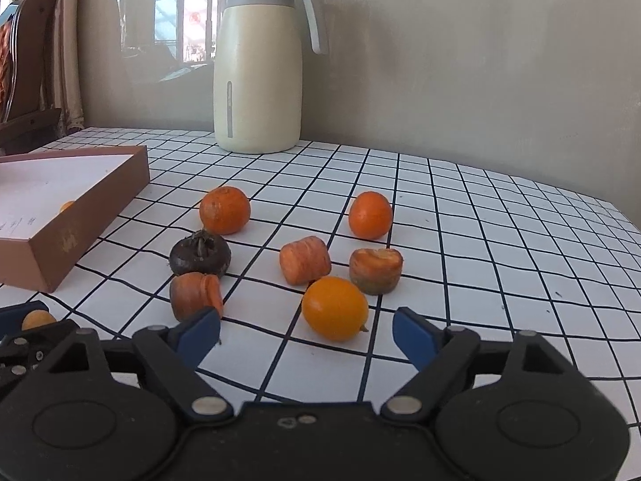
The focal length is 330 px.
What's the range from the camera to the dark wrinkled fruit @ (203, 253)? Say it as you would aloud.
Twenty-one centimetres.

Set the gripper width for the smooth orange fruit @ (334, 307): how wide is it? Say it as you would aloud.
Four centimetres.

When you look at this photo, can you tell me which of the two, the smooth orange fruit @ (334, 307) or the cream thermos jug, is positioned farther away from the camera that took it?
The cream thermos jug.

